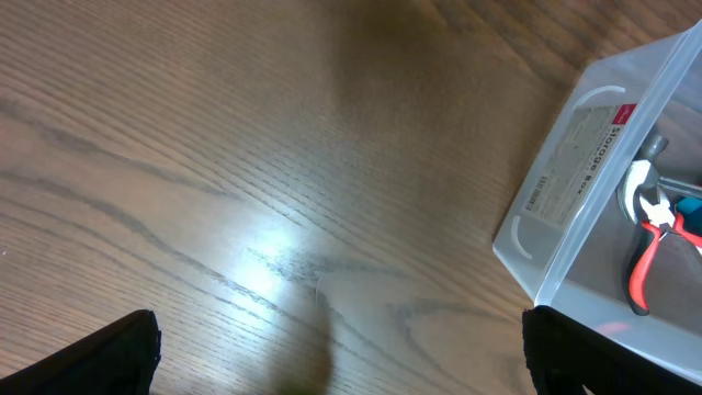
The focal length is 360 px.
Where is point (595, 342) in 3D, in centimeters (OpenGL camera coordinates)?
(4.9, -2.9, -7.1)

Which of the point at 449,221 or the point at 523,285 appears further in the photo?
the point at 449,221

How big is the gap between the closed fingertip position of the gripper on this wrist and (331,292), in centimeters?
20.7

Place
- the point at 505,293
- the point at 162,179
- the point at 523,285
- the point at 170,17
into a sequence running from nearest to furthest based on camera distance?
the point at 523,285, the point at 170,17, the point at 162,179, the point at 505,293

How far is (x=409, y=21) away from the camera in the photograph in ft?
0.833

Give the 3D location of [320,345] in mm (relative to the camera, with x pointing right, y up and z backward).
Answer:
(-28, -127, -307)

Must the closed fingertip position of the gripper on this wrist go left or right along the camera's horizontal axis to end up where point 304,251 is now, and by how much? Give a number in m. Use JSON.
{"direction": "left", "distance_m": 0.039}

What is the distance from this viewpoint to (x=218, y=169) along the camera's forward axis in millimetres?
273

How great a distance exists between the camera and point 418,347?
12.22 inches

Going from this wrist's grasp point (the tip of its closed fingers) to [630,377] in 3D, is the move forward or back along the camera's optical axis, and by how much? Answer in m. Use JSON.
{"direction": "back", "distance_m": 0.034}

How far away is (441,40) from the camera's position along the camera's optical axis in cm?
25.7

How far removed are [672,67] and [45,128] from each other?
397mm

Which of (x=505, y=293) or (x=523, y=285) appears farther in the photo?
(x=505, y=293)

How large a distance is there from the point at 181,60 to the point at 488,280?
11.58 inches

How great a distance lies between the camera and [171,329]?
0.986 ft

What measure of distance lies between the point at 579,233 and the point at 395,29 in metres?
0.179

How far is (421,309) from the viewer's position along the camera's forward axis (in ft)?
0.993

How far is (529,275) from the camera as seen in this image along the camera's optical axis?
0.213 meters

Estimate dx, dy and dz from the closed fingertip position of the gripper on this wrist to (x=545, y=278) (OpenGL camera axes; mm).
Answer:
(106, -10, -99)

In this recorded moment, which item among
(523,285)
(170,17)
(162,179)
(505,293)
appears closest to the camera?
(523,285)

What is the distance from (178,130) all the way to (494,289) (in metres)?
0.283

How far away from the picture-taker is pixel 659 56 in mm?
186

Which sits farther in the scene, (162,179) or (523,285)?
(162,179)

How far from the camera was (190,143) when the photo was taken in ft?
0.879

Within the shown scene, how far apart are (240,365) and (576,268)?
30.0 centimetres

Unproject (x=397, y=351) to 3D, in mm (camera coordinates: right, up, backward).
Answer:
(38, -134, -311)

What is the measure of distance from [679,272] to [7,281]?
560 millimetres
